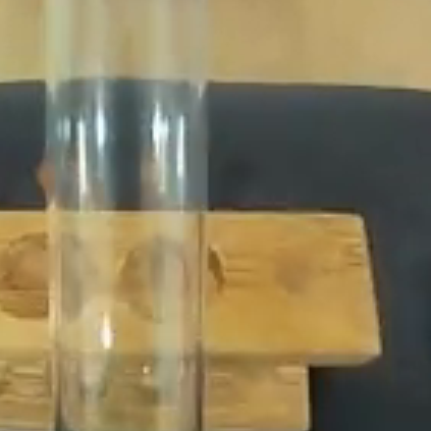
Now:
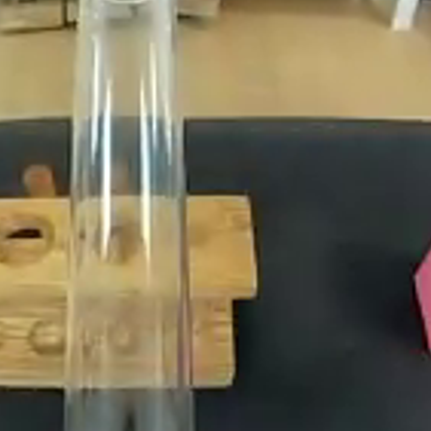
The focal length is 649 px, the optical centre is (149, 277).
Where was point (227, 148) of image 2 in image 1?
[288, 122]
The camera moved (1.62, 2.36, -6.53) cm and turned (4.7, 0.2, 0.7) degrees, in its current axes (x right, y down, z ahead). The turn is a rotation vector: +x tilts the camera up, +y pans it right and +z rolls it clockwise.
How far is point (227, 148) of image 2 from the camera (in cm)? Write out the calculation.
Same point in image 1: (288, 122)
Lens distortion: too large to triangulate
Depth: about 33.9 cm
